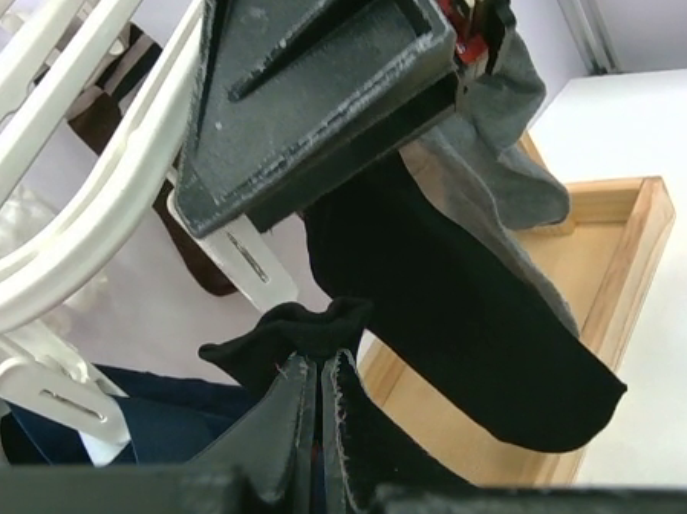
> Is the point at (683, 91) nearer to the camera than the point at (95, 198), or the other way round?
the point at (95, 198)
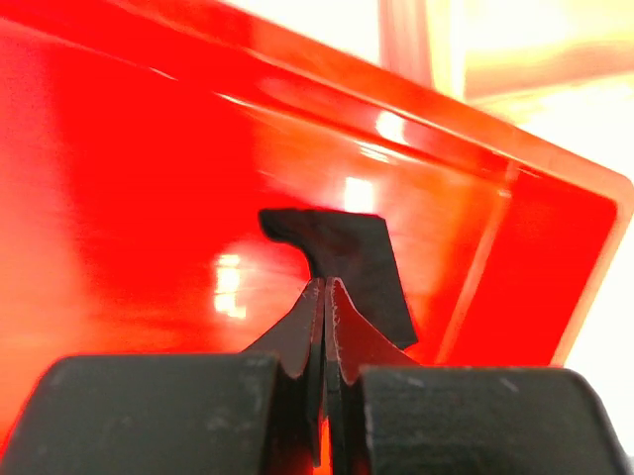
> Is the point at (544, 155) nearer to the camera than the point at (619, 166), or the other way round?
the point at (544, 155)
